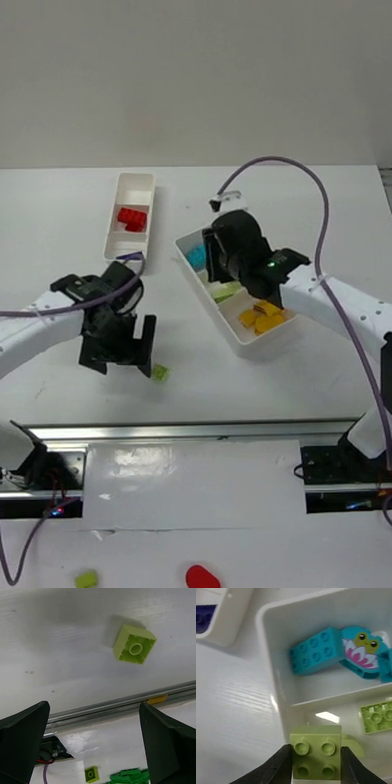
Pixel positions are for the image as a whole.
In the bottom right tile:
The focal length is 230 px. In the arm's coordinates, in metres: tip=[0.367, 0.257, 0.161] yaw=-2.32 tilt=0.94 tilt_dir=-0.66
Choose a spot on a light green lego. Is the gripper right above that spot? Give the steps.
Light green lego: pixel (316, 750)
Spot straight below the gripper: (316, 751)
Error right in the image ≈ 0.001 m
Error up in the image ≈ 0.001 m
Image right, in the arm's axes = (cos(yaw), sin(yaw)) = (cos(-2.32), sin(-2.32)) = (-0.681, -0.732)
Image up, in the arm's axes = (-sin(yaw), cos(yaw)) = (0.732, -0.681)
Move = error right × image right + error up × image up = 0.001 × (-0.681, -0.732) + 0.001 × (0.732, -0.681) = (0.000, -0.001) m
Goal = tip + move = (0.367, 0.257) + (0.000, -0.001) = (0.367, 0.256) m
Distance to move = √(0.000² + (-0.001)²) = 0.001 m
Lined up (within 0.02 m)? 0.001 < 0.02, so yes
